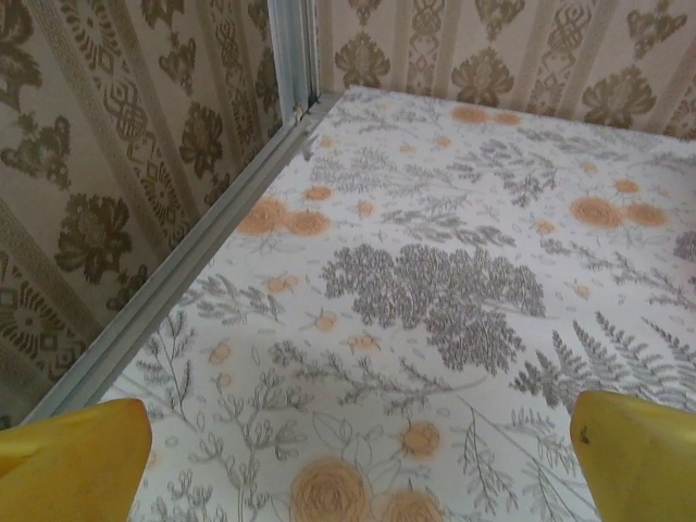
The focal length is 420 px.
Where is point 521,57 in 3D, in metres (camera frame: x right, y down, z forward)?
(0.180, -0.217, 0.445)

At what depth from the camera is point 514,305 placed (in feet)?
0.947

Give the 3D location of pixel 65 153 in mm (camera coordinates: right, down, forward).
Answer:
(-183, -69, 269)

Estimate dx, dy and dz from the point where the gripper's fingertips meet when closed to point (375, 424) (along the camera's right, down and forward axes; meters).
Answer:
(0.011, 0.056, 0.140)

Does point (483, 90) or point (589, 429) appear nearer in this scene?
point (589, 429)

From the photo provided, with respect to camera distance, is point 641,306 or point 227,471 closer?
point 227,471

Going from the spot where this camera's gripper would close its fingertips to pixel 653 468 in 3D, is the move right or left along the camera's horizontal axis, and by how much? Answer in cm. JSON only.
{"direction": "right", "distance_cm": 4.8}

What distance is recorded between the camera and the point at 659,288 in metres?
0.298

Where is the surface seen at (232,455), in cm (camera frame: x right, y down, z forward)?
(-6.3, 10.2, 22.2)

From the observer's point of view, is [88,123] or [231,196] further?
[231,196]

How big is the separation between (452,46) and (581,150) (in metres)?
0.176

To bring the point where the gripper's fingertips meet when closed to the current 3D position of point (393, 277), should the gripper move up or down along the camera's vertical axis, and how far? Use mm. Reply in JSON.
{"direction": "up", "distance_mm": 23}

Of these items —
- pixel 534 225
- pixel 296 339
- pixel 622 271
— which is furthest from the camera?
pixel 534 225

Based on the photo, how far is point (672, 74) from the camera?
41.1 centimetres

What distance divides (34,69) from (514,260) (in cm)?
33.1

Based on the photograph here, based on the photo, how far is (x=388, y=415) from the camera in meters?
0.237

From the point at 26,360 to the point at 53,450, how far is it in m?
0.265

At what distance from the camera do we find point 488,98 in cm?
48.5

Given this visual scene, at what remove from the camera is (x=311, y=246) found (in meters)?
0.328

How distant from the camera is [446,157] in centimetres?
41.1

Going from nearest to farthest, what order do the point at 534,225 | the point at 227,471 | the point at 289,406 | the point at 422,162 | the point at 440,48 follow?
1. the point at 227,471
2. the point at 289,406
3. the point at 534,225
4. the point at 422,162
5. the point at 440,48

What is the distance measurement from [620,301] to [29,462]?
1.071 ft

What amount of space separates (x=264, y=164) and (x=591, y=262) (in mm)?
314

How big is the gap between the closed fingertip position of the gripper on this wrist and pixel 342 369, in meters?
0.166

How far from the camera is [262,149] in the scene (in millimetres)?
481

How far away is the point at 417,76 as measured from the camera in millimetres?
495

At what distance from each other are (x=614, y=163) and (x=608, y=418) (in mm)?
400
